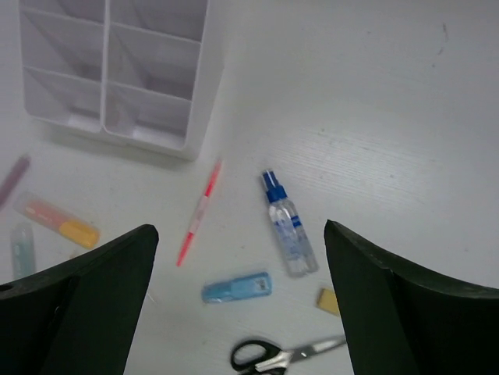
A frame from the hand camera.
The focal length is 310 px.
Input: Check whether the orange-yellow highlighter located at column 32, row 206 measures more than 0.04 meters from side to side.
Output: no
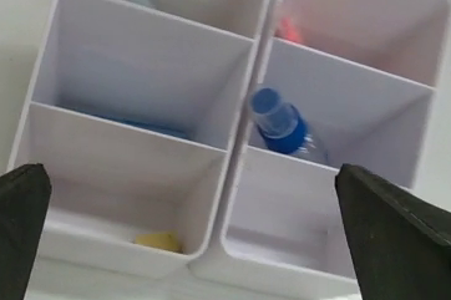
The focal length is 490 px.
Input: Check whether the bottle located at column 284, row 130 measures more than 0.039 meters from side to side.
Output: no
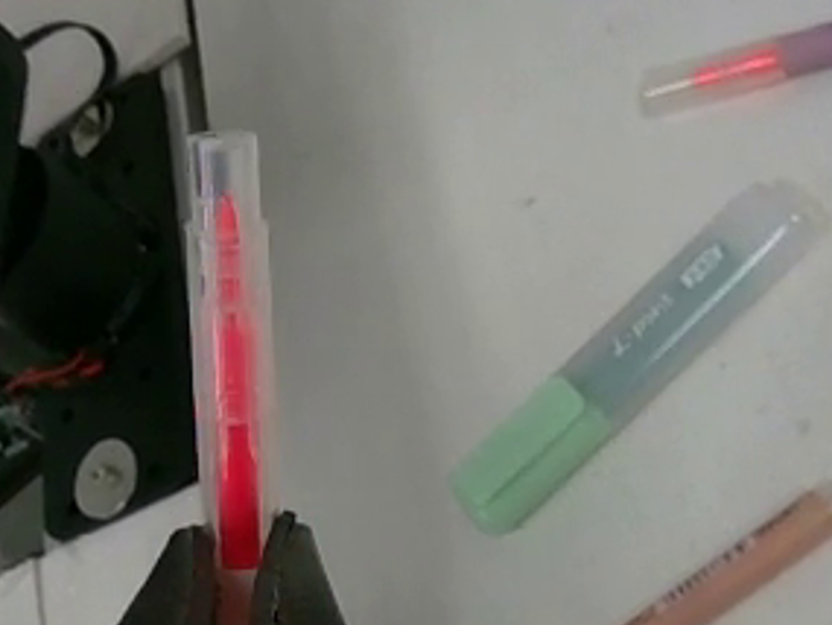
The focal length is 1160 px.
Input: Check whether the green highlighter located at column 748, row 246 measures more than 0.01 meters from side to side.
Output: yes
